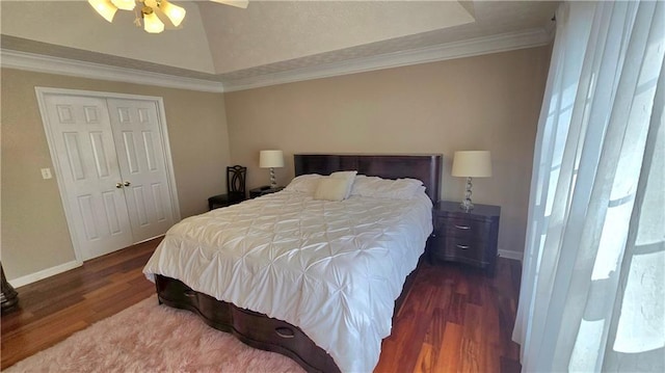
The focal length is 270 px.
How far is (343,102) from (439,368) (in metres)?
3.11

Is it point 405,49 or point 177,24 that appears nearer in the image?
point 177,24

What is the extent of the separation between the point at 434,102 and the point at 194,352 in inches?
129

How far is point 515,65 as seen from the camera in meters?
2.75

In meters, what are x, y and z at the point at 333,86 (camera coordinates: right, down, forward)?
(0.01, -1.38, 3.79)

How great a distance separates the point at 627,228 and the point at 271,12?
3.42 meters

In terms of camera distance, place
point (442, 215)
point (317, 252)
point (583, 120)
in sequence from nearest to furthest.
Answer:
point (583, 120) → point (317, 252) → point (442, 215)

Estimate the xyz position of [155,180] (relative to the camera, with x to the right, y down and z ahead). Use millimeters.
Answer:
(-2673, -94, 4133)

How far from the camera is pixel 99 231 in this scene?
3.57 m

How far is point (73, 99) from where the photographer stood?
3258mm

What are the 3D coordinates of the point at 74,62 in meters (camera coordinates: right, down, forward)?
(-2.96, -1.42, 3.14)

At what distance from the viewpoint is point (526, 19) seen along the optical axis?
2.35 meters

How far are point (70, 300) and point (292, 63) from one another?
11.5 feet

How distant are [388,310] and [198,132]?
14.0 feet

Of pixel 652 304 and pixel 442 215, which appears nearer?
pixel 652 304

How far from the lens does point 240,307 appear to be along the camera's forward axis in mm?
1785

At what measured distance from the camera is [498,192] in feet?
9.89

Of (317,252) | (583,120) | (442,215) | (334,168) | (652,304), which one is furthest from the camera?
(334,168)

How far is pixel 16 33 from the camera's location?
238cm

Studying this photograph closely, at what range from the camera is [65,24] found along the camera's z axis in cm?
264

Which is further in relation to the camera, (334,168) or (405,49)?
(334,168)

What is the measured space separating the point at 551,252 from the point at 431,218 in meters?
1.60

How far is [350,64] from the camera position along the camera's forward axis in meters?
3.56
